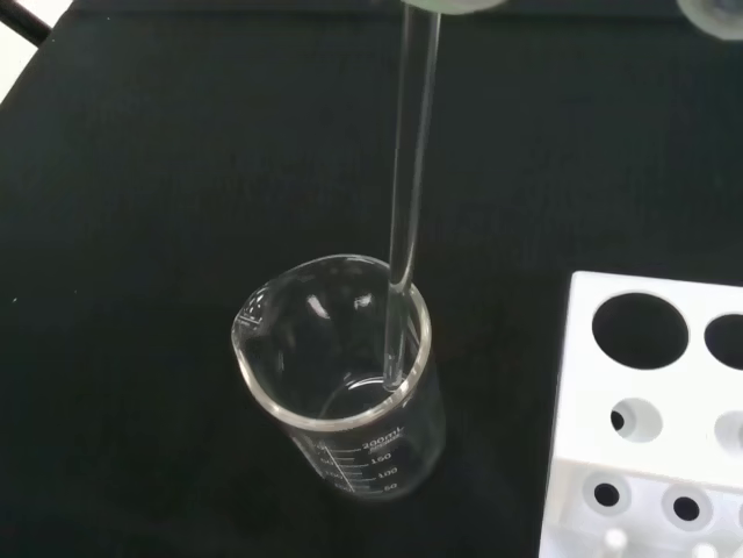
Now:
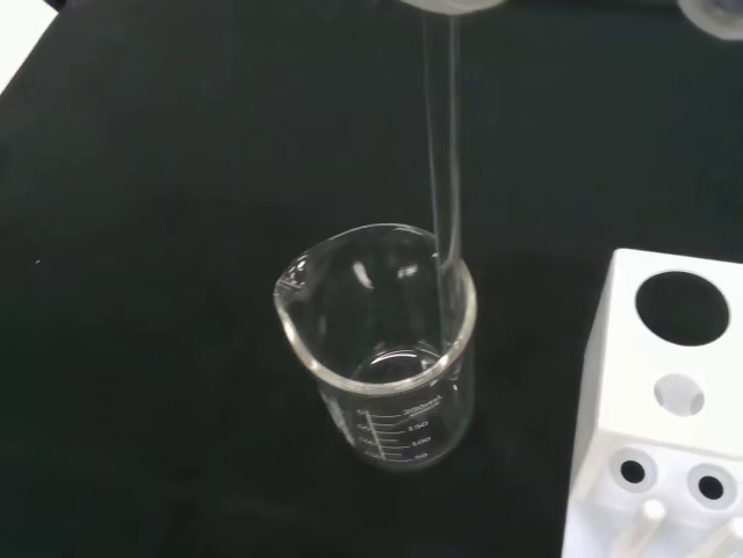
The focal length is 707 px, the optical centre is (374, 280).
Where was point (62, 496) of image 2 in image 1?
[35, 539]
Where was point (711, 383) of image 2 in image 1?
[668, 406]
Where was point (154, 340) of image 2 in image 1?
[126, 375]
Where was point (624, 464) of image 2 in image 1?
[597, 487]
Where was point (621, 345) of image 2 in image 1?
[578, 371]
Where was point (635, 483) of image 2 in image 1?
[609, 506]
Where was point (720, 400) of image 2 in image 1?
[678, 424]
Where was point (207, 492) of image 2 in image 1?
[179, 530]
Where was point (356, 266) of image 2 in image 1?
[311, 300]
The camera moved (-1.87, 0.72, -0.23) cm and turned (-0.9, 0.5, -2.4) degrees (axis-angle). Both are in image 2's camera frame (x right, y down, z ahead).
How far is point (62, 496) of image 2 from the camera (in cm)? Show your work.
Match in image 1: (35, 539)
Lens distortion: small
Corrected for the turn = (35, 539) rotated by (0.9, -0.5, 2.4) degrees = (19, 513)
Shift in x = 19 − 62 = -43 px
Pixels from centre = 19 − 374 = -355 px
Depth = (focal length × move right − pixels from centre × move ahead) ÷ shift = (707 × (-1.87) − (-355) × (-0.23)) ÷ (-43) = (-1322.09 − 81.65) ÷ (-43) = -1403.74 ÷ (-43) = 32.6 cm
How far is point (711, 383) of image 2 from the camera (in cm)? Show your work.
Match in image 1: (668, 406)
Lens distortion: small
Corrected for the turn = (668, 406) rotated by (0.9, -0.5, 2.4) degrees = (655, 406)
Shift in x = 655 − 711 = -56 px
Pixels from centre = 655 − 374 = 281 px
Depth = (focal length × move right − pixels from centre × move ahead) ÷ shift = (707 × (-1.87) − 281 × (-0.23)) ÷ (-56) = (-1322.09 − (-64.63)) ÷ (-56) = -1257.46 ÷ (-56) = 22.5 cm
